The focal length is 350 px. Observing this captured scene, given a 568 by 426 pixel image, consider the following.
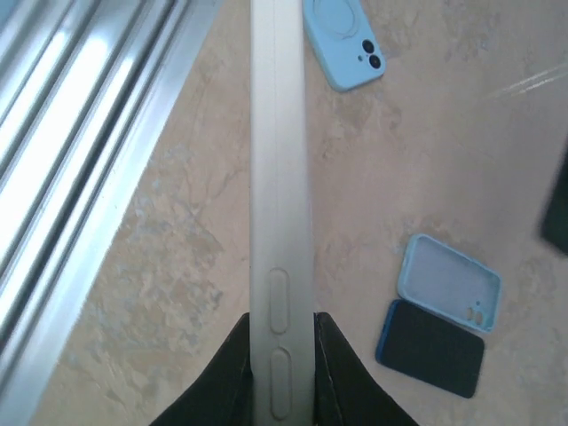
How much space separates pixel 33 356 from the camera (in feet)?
0.815

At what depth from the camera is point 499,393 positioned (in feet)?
1.404

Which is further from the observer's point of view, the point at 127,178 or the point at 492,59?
the point at 492,59

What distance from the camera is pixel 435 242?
39.5 centimetres

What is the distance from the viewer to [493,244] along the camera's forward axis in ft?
1.460

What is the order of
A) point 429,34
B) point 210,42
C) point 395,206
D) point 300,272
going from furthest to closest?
point 429,34 > point 395,206 > point 210,42 > point 300,272

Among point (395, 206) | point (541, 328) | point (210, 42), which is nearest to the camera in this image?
point (210, 42)

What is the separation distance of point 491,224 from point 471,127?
0.129 metres

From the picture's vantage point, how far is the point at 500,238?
1.480 feet

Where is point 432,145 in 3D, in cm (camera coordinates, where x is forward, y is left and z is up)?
(41.7, -17.9, 7.9)

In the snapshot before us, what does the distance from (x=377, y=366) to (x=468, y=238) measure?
0.195 meters

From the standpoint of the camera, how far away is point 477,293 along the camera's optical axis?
1.389 feet

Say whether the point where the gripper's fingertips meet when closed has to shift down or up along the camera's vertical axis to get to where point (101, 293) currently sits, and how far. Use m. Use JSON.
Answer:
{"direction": "down", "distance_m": 0.031}

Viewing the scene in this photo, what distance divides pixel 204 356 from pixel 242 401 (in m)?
0.254

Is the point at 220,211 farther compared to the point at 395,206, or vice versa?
the point at 395,206

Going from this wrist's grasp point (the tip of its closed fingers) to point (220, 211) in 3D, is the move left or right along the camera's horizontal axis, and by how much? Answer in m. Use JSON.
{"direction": "left", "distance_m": 0.057}

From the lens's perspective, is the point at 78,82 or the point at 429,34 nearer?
the point at 78,82

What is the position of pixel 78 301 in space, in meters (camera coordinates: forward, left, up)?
(0.262, 0.157, -0.069)

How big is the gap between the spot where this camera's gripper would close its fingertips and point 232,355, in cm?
2.8

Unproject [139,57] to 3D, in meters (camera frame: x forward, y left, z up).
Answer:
(0.297, 0.125, 0.133)

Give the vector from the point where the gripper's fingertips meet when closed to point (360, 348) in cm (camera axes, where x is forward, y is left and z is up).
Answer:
(25.9, -7.8, -10.7)

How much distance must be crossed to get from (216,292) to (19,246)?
5.96 inches

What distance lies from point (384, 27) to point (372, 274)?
0.284 m

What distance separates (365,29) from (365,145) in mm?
128

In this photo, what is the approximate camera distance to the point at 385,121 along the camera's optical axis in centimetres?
39.2

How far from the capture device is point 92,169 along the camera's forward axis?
0.276 metres

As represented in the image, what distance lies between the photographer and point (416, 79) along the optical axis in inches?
16.37
